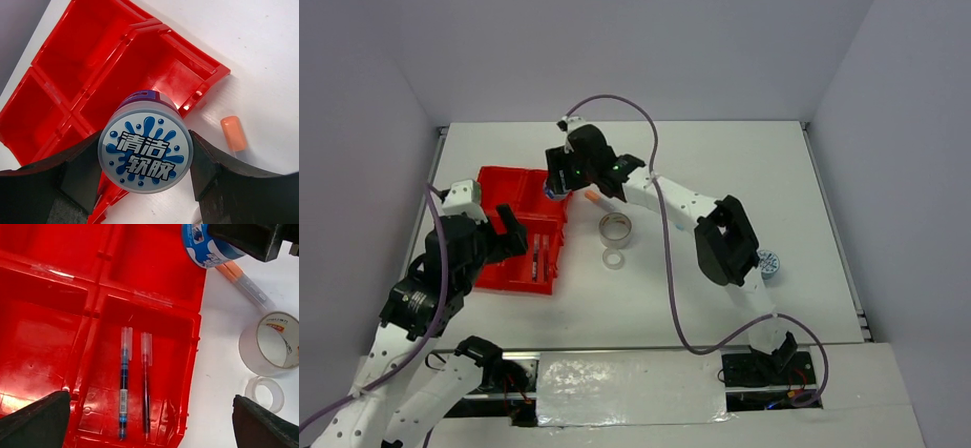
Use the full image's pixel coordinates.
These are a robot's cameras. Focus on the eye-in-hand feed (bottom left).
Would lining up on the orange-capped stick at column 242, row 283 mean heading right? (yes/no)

Yes.

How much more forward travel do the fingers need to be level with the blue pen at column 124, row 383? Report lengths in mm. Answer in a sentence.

That'd be 140 mm.

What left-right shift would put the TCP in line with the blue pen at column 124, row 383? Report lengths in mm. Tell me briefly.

Approximately 41 mm to the left.

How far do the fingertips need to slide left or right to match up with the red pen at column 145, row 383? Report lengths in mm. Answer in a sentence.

That's 15 mm to the left.

